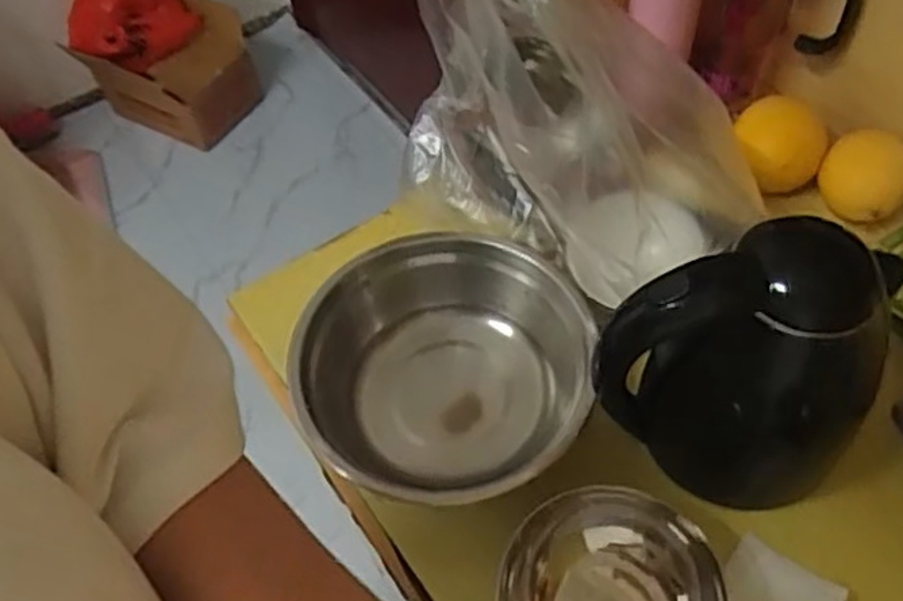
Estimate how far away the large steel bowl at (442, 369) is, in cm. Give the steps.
Edge pixels: (285, 375), (593, 373)
True size ~ 25.2 cm
Size in pixels = sqrt((593 - 285)**2 + (375 - 373)**2) = 308 px
Focal length ~ 830 px
Distance = focal length * true size / size in pixels = 830 * 25.2 / 308 = 67.9 cm
